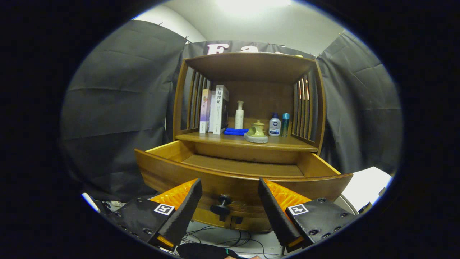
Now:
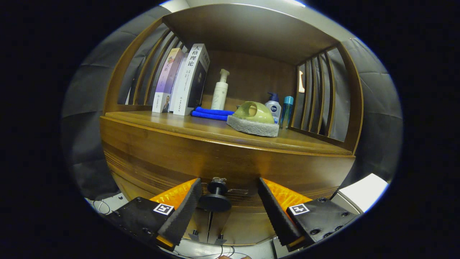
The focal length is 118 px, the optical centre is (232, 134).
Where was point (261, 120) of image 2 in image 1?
[257, 136]
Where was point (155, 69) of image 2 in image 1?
[195, 103]
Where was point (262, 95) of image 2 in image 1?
[268, 114]
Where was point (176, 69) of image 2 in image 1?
[209, 104]
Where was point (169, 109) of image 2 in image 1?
[209, 130]
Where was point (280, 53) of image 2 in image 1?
[277, 78]
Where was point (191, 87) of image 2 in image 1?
[221, 116]
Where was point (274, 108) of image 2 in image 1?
[275, 123]
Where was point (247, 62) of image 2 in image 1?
[255, 88]
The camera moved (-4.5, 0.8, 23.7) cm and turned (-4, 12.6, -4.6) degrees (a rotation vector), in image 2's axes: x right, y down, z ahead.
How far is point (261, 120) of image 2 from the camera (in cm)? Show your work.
Same point in image 1: (257, 136)
Lens distortion: small
Corrected for the turn = (257, 136) rotated by (4, -12.6, 4.6) degrees = (231, 129)
Shift in x = 231 - 261 = -30 px
Pixels from centre = 231 - 232 = -1 px
Depth = (focal length * move right - pixels from centre * move ahead) / shift = (118 * (-4.5) - (-1) * 23.7) / (-30) = (-531 - (-23.7)) / (-30) = -507.3 / (-30) = 16.9 cm
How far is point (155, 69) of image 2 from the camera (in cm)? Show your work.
Same point in image 1: (195, 103)
Lens distortion: too large to triangulate
Estimated depth ~ 25.4 cm
